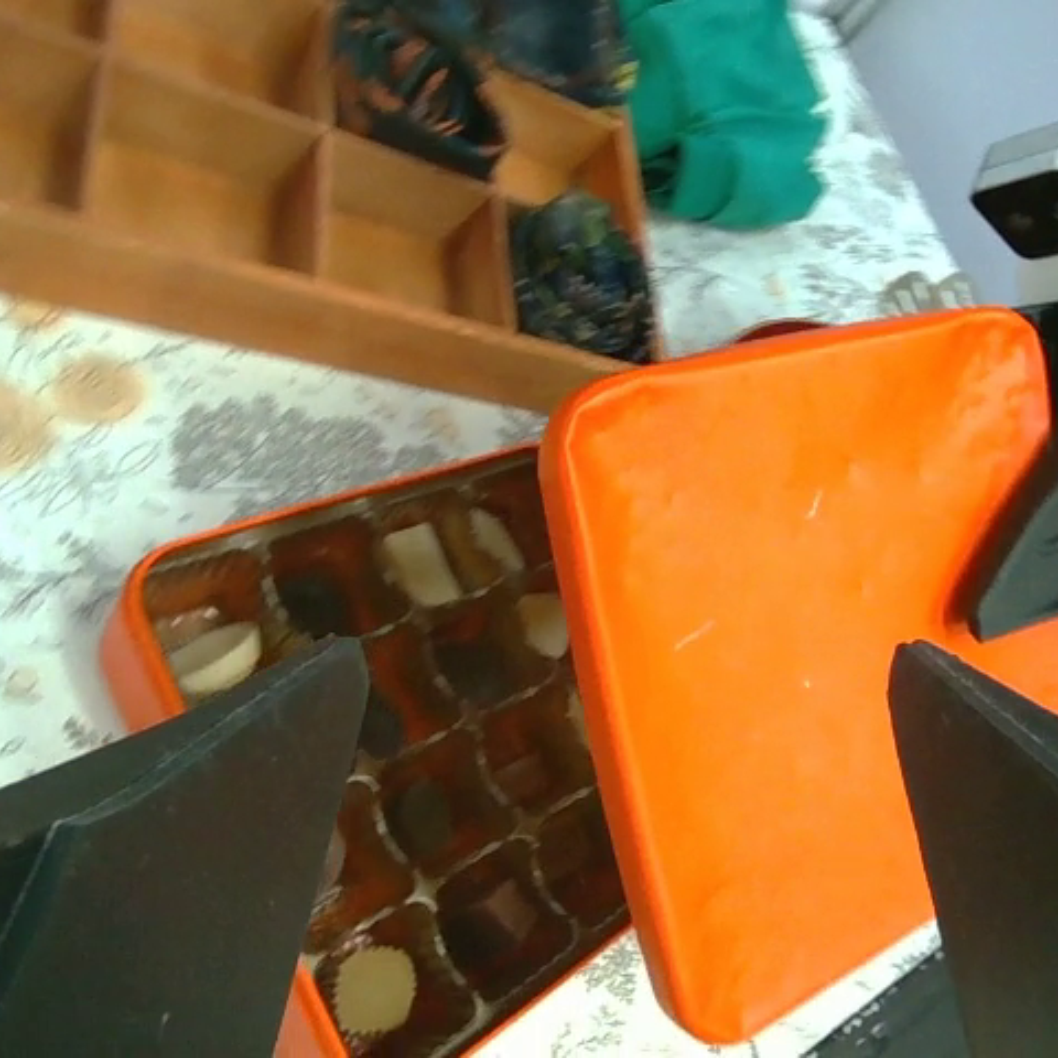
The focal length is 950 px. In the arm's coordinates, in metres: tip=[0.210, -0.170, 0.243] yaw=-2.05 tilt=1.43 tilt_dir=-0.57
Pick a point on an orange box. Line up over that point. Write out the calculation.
Orange box: pixel (840, 441)
Going straight down, the gripper lands at: (251, 890)
Gap right in the image ≈ 0.091 m
Gap up in the image ≈ 0.100 m
Image right, in the arm's axes = (cos(yaw), sin(yaw)) = (cos(-2.05), sin(-2.05)) = (-0.461, -0.887)
Image up, in the arm's axes = (-sin(yaw), cos(yaw)) = (0.887, -0.461)
Move = gap right × image right + gap up × image up = 0.091 × (-0.461, -0.887) + 0.100 × (0.887, -0.461) = (0.047, -0.127) m
Target = tip + move = (0.210, -0.170) + (0.047, -0.127) = (0.257, -0.297) m
Length of the move = √(0.047² + (-0.127)²) = 0.135 m
Lined up before moving (within 0.02 m)? 0.135 ≥ 0.02, so no
